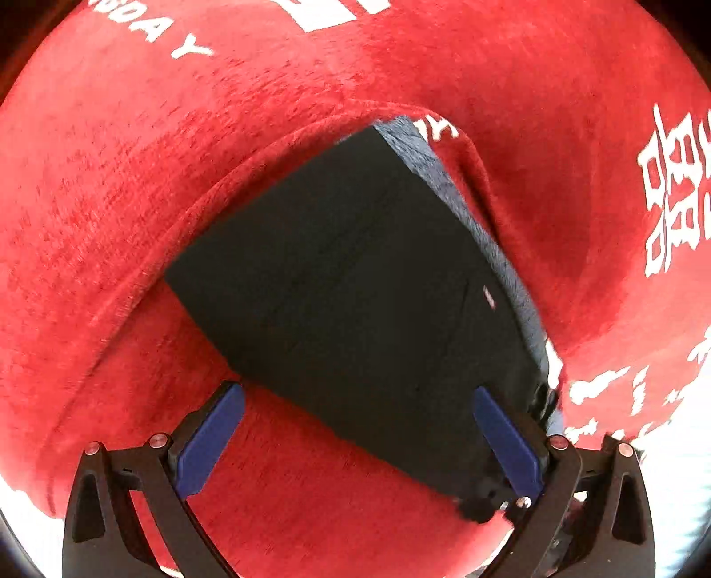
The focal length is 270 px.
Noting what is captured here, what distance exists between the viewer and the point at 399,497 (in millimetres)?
172

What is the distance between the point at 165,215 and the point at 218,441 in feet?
0.352

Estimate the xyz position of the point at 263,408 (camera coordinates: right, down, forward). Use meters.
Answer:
(-0.049, 0.055, 0.131)

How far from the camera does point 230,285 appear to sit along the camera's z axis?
113 millimetres

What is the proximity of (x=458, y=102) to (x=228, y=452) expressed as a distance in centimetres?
34.3

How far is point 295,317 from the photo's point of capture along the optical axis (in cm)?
12.7

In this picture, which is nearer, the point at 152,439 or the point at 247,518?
the point at 152,439

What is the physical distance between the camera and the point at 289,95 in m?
0.151

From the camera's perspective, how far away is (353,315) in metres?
0.142

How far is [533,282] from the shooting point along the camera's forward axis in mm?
298

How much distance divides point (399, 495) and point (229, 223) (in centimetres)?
21.4

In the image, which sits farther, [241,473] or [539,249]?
[539,249]

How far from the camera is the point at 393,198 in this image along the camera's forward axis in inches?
6.39

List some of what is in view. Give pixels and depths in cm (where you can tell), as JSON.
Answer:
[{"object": "red plush cloth", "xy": [133, 178]}, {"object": "pants", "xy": [355, 290], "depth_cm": 14.4}]

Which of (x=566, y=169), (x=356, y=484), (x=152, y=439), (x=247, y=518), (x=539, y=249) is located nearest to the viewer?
(x=152, y=439)

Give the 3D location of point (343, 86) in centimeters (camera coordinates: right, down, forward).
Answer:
(-1.1, -18.6, 18.2)

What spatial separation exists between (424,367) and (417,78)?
0.275 m

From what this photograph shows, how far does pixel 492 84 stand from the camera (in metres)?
0.181
